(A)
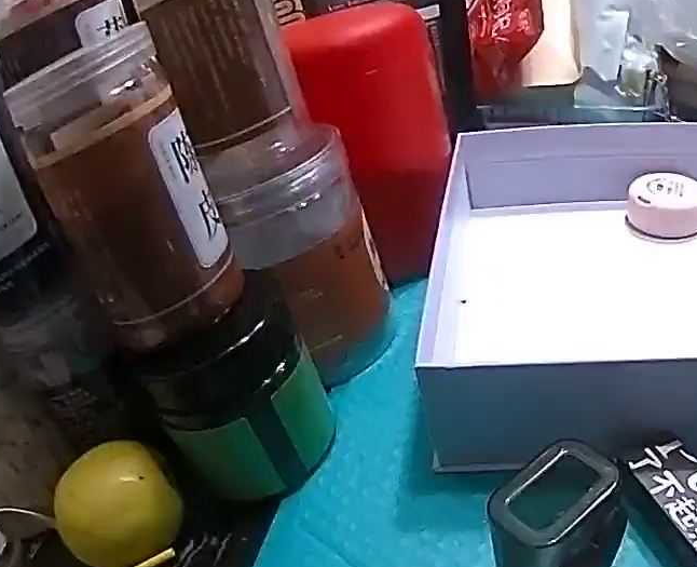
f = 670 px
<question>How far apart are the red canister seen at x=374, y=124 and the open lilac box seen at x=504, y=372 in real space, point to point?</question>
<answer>17.0cm</answer>
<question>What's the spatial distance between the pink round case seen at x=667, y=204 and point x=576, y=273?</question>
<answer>7.2cm</answer>
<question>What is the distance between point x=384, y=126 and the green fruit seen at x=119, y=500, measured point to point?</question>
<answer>22.3cm</answer>
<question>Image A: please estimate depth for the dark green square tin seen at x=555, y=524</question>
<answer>18.3cm</answer>
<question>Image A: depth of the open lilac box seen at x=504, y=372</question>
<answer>22.9cm</answer>
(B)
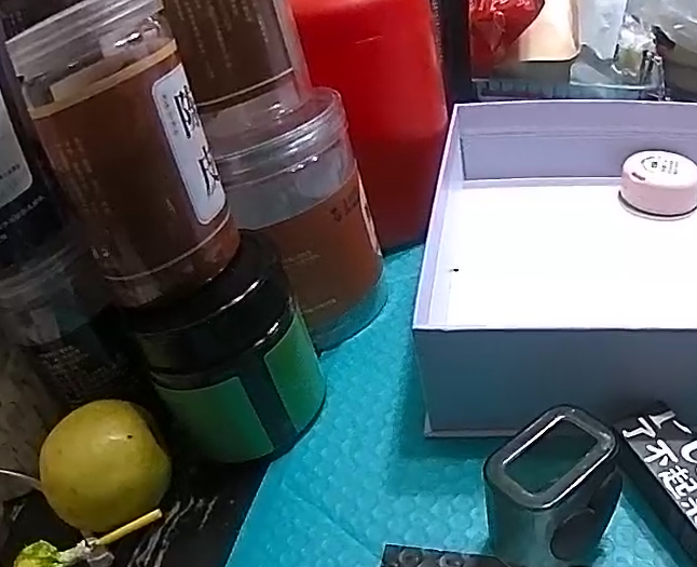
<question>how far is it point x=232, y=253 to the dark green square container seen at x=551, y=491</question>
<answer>15.6cm</answer>
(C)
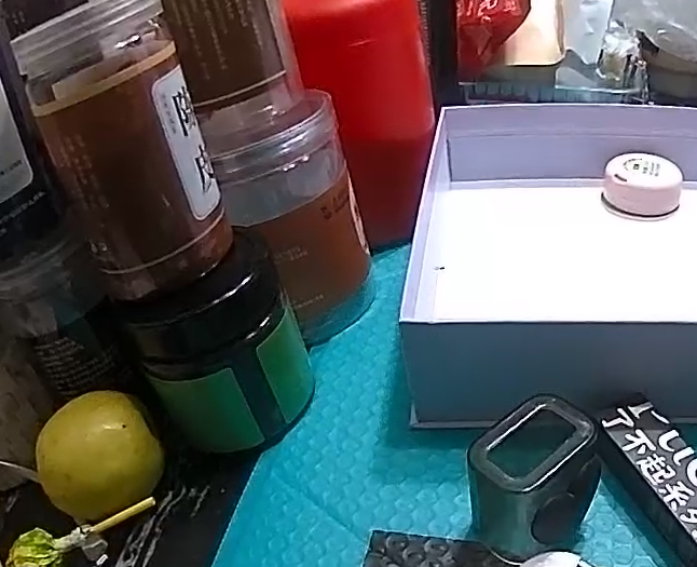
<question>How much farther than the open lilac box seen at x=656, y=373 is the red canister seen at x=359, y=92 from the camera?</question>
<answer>11.5cm</answer>
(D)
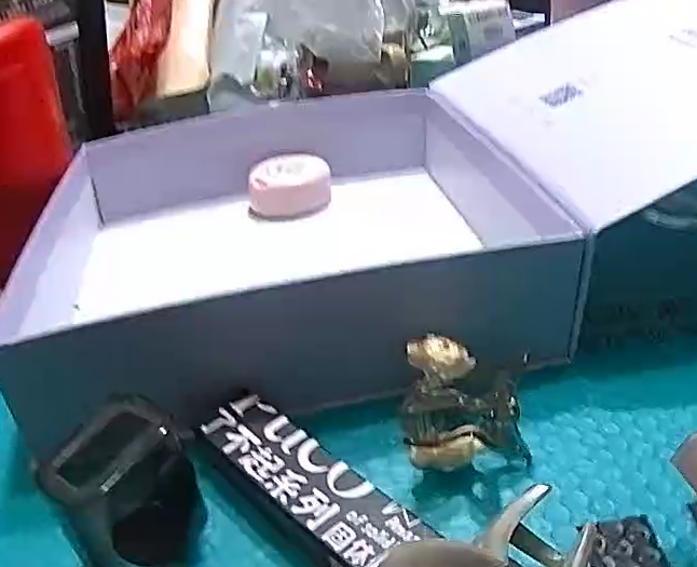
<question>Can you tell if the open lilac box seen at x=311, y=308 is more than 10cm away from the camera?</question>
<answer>Yes</answer>
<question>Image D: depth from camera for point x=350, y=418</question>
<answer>24.3cm</answer>
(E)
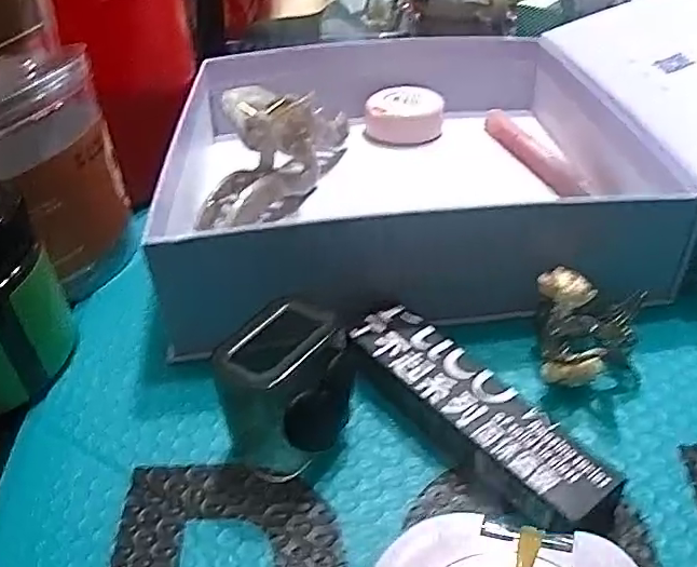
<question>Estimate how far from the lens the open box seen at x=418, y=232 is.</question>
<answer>24.6cm</answer>
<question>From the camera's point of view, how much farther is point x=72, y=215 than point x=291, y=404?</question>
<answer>9.8cm</answer>
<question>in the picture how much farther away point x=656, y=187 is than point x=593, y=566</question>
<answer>17.4cm</answer>
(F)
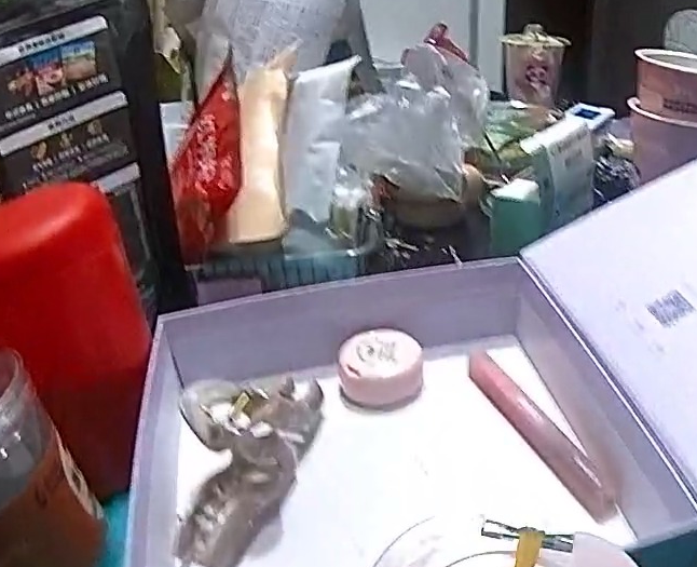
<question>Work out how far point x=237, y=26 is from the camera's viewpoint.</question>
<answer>59.9cm</answer>
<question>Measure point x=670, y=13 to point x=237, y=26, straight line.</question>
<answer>275.1cm</answer>
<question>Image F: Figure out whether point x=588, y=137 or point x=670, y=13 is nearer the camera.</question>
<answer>Point x=588, y=137</answer>
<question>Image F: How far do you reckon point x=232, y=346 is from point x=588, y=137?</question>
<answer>34.1cm</answer>
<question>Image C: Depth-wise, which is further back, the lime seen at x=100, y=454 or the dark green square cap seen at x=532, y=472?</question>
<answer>The lime</answer>
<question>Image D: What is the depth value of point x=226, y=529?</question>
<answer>20.3cm</answer>
